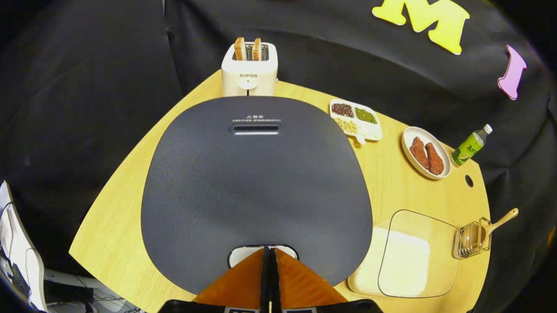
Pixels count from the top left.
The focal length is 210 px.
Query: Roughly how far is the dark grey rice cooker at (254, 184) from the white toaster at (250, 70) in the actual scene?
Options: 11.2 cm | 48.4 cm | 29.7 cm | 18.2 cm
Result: 29.7 cm
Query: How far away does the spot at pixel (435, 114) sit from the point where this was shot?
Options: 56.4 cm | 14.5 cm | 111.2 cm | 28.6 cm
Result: 56.4 cm
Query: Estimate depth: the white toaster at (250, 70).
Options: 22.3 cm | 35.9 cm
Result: 35.9 cm
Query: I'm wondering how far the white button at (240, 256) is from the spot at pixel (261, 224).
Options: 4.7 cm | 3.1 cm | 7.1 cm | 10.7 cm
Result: 3.1 cm
